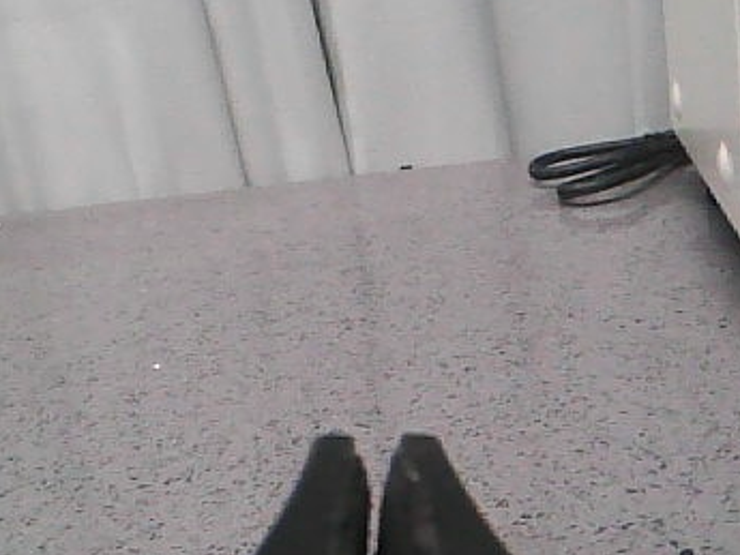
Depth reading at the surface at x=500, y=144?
About 67.9 centimetres
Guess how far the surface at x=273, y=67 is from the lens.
About 66.8 centimetres
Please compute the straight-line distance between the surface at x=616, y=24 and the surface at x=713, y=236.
About 21.7 centimetres
